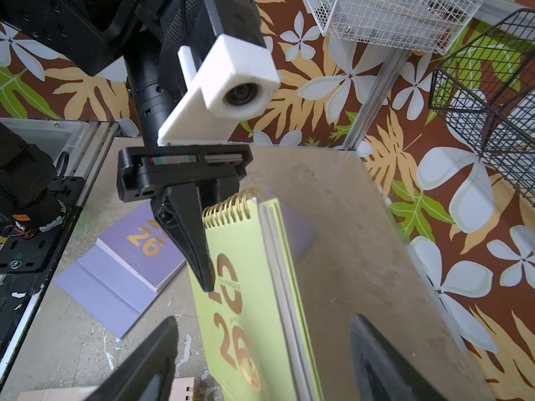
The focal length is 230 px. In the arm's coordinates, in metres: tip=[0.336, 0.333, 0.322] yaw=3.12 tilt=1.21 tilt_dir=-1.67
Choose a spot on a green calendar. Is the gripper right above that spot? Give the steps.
Green calendar: at (248, 313)
Where the gripper would land: (239, 363)
Offset right in the picture: about -0.003 m
Offset up in the picture: about 0.016 m
Picture right, in the arm's axes = (cos(yaw), sin(yaw)) = (cos(3.12), sin(3.12)) = (-1.000, 0.022)
Picture up, in the arm's axes = (-sin(yaw), cos(yaw)) = (-0.022, -1.000)
Move = offset right * picture right + offset up * picture up = -0.003 * (-1.000, 0.022) + 0.016 * (-0.022, -1.000) = (0.003, -0.016) m
New position = tip + move = (0.336, 0.333) + (0.003, -0.016) = (0.339, 0.317) m
Distance to move = sqrt(0.003^2 + (-0.016)^2) = 0.016 m
Lined up (within 0.02 m)? 0.016 < 0.02, so yes
